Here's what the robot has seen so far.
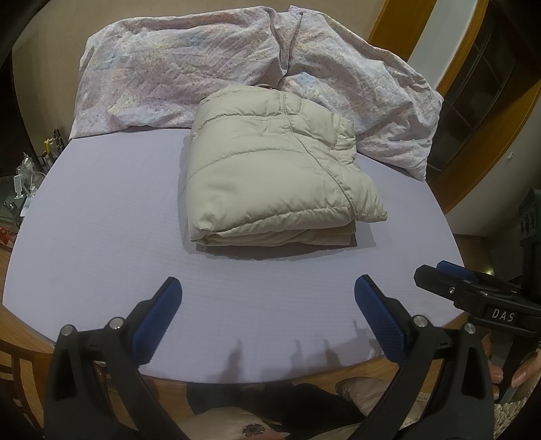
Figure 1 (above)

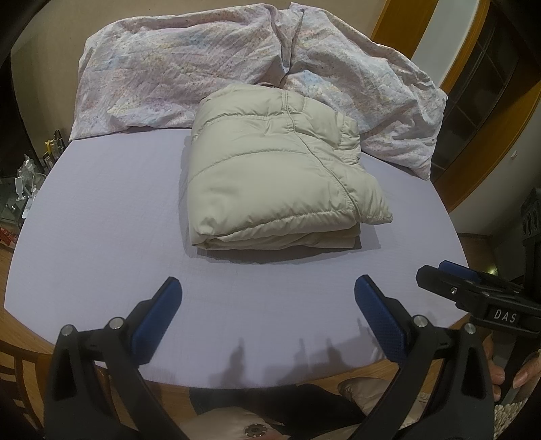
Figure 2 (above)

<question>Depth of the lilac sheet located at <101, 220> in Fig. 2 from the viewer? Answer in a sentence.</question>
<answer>It's 26.9 centimeters away.</answer>
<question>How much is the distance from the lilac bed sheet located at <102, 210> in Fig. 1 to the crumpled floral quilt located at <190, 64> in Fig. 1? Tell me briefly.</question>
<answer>Straight line: 36.4 centimeters.</answer>
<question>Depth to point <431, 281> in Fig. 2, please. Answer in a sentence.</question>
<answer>The depth is 12.7 centimeters.</answer>
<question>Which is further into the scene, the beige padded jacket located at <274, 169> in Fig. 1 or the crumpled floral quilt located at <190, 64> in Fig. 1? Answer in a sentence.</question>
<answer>I think the crumpled floral quilt.</answer>
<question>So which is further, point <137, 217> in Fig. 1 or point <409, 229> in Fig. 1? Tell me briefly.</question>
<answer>Probably point <409, 229> in Fig. 1.</answer>
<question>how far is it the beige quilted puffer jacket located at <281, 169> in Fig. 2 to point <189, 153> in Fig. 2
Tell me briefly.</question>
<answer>Roughly 24.1 centimeters in a straight line.</answer>
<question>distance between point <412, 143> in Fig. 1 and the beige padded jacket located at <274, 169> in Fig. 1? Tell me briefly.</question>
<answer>Around 57.9 centimeters.</answer>
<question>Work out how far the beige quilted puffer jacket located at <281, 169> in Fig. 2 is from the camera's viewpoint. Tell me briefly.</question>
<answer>About 25.2 centimeters.</answer>
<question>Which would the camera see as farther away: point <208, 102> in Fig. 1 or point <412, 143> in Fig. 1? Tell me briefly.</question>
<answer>Probably point <412, 143> in Fig. 1.</answer>
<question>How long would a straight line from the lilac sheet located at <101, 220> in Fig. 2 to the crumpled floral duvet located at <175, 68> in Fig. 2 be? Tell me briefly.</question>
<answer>Straight line: 35.7 centimeters.</answer>
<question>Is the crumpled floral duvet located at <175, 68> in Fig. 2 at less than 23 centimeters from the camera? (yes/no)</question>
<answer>No.</answer>
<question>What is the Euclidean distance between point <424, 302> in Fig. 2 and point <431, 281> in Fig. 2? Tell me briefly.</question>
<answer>30.0 centimeters or so.</answer>
